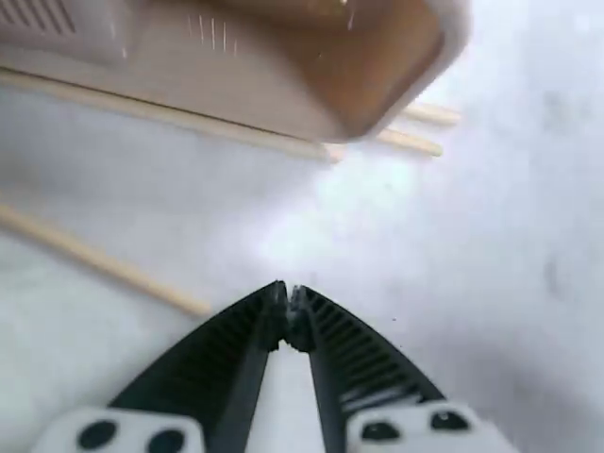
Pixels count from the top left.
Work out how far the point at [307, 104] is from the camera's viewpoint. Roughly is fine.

approximately 0.14 m

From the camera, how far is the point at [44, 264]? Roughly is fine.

approximately 0.13 m

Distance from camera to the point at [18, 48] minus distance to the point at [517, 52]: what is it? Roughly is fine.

approximately -0.04 m

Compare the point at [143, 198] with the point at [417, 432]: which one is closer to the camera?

the point at [417, 432]

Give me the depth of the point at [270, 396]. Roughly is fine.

approximately 0.13 m

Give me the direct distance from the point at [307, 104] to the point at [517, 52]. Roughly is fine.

approximately 0.09 m

